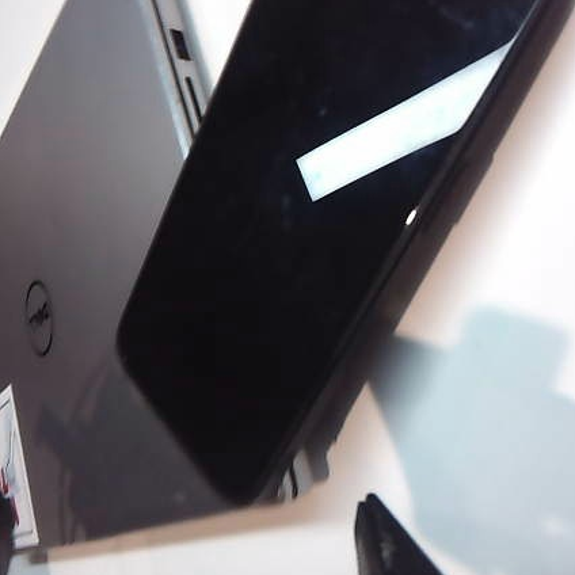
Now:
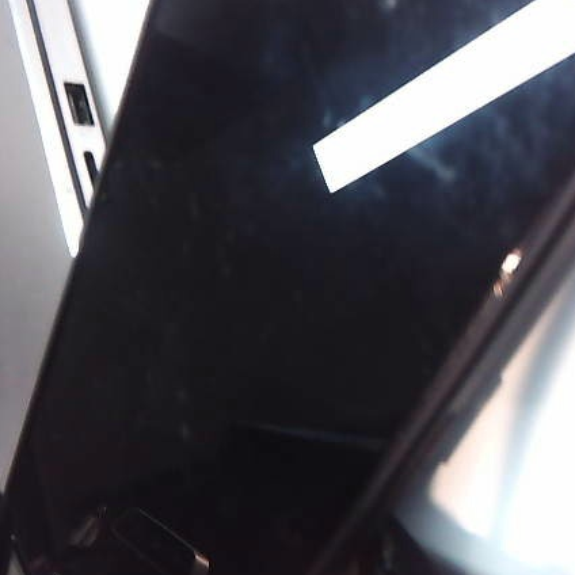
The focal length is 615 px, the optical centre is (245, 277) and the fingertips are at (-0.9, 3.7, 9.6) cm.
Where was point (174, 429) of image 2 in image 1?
[278, 224]
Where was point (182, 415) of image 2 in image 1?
[285, 214]
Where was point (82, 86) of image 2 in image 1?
[180, 33]
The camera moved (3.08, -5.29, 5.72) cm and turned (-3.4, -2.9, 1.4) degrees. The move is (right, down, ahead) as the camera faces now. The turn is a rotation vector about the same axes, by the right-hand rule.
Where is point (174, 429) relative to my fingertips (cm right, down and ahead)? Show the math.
Same point in image 1: (278, 224)
Lens distortion: small
Corrected for the turn = (278, 224) rotated by (3.4, 2.9, -1.4) degrees = (308, 186)
Parallax in y = 186 - 429 = -243 px
Pixels from centre = 186 - 277 = -91 px
Depth = (focal length · move down - pixels from centre · move ahead) / parallax = (615 · (-5.29) - (-91) · 5.72) / (-243) = (-3253.35 - (-520.52)) / (-243) = -2732.83 / (-243) = 11.2 cm
Right of the camera = (x - centre x) · depth / focal length = (174 - 245) · 11.2 / 615 = -1.3 cm
Down from the camera = (y - centre y) · depth / focal length = (429 - 277) · 11.2 / 615 = 2.8 cm
Offset = (right, down, depth) - fingertips = (-1.3, 2.8, 11.2) - (-0.9, 3.7, 9.6) = (-0.4, -0.9, 1.6) cm
Would closing now pinch that exact spot? no
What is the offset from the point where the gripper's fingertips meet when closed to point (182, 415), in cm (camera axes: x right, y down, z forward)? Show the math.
Same point in image 1: (285, 214)
Lens distortion: small
Corrected for the turn = (285, 214) rotated by (3.4, 2.9, -1.4) degrees = (315, 175)
Parallax in y = 175 - 415 = -240 px
Pixels from centre = 175 - 277 = -102 px
Depth = (focal length · move down - pixels from centre · move ahead) / parallax = (615 · (-5.29) - (-102) · 5.72) / (-240) = (-3253.35 - (-583.44)) / (-240) = -2669.91 / (-240) = 11.1 cm
Right of the camera = (x - centre x) · depth / focal length = (182 - 245) · 11.1 / 615 = -1.1 cm
Down from the camera = (y - centre y) · depth / focal length = (415 - 277) · 11.1 / 615 = 2.5 cm
Offset = (right, down, depth) - fingertips = (-1.1, 2.5, 11.1) - (-0.9, 3.7, 9.6) = (-0.2, -1.2, 1.5) cm
Would closing now pinch that exact spot? no
